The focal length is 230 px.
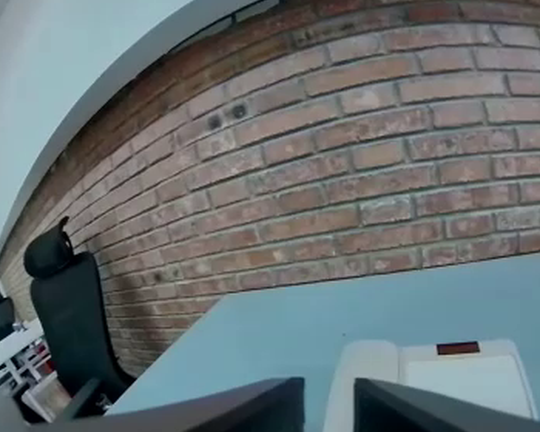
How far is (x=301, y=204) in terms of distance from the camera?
0.533 metres

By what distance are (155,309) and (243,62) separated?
836mm

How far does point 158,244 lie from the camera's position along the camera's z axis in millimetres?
747

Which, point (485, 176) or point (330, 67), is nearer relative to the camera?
point (485, 176)

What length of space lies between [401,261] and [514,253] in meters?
0.275

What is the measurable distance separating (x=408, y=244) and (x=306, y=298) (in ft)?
0.850

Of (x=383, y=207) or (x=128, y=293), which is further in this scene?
(x=128, y=293)

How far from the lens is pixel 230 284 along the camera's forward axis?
65.5 cm

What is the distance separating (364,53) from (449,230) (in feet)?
1.365

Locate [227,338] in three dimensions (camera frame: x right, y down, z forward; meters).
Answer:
(-0.093, 0.235, 0.426)

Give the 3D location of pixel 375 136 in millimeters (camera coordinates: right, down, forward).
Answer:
(206, -171, 444)

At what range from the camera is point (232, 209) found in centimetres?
60.9

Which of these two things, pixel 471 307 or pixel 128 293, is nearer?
pixel 471 307

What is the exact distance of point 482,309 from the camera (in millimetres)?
250

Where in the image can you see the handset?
(367, 354)

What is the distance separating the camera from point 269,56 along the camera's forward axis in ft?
1.672

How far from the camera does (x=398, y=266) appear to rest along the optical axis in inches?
18.00

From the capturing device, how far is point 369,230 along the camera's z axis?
1.562ft
